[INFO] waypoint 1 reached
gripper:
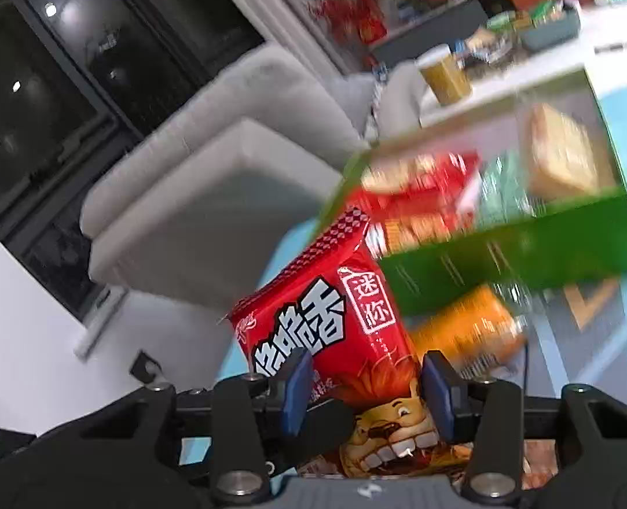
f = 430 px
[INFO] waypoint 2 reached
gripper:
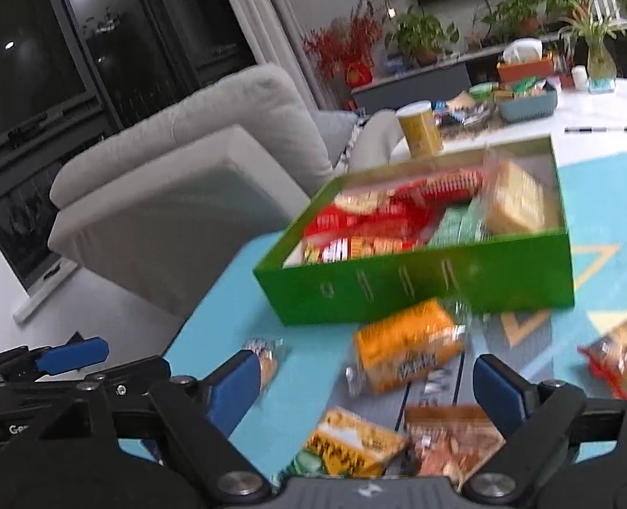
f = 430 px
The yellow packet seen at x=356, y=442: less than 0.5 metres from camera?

Yep

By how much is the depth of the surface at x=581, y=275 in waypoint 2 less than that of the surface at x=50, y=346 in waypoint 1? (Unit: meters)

0.669 metres

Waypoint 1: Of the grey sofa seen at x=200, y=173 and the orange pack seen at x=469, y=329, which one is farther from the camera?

The grey sofa

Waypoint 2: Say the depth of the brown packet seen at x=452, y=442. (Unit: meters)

Around 0.219 metres

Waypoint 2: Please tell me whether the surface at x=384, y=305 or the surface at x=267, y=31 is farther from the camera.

The surface at x=267, y=31

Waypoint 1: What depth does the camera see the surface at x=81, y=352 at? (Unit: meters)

Around 1.017 metres

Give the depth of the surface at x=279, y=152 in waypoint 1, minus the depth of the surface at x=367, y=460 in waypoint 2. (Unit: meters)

0.342 metres

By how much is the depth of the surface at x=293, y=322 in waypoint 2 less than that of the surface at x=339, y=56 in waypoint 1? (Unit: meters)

1.924 metres

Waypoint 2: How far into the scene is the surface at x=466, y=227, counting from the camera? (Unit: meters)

Around 0.340 metres

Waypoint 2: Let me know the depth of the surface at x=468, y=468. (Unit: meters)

Around 0.201 metres

